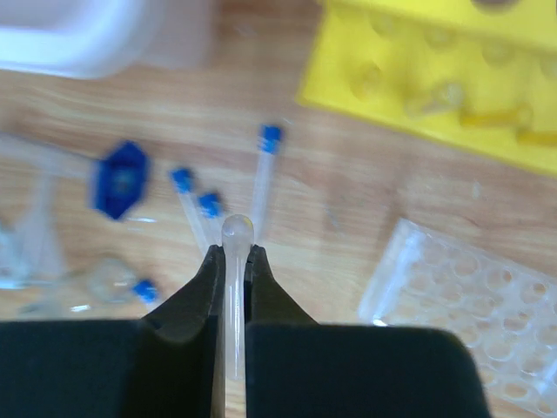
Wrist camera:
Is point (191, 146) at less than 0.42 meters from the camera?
Yes
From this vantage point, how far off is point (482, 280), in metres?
0.247 meters
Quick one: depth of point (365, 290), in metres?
0.263 meters
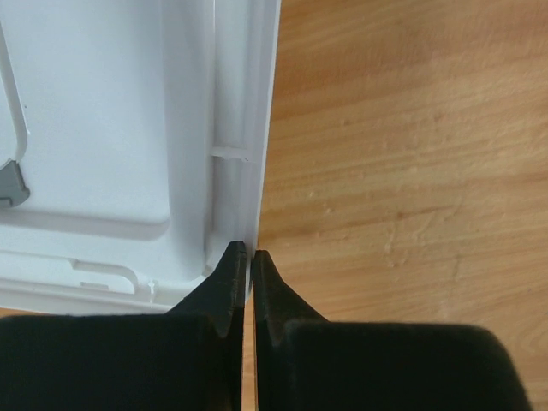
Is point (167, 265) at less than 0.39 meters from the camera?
Yes
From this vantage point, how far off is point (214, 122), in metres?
0.130 meters
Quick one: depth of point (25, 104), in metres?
0.129 meters
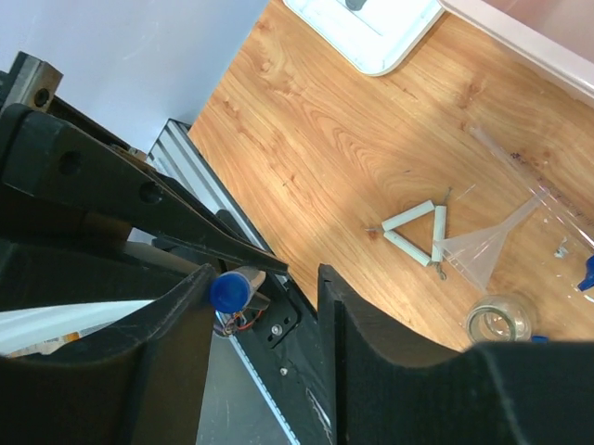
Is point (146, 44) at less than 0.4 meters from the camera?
No
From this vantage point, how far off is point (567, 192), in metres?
0.343 meters
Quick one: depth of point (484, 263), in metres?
0.356 meters
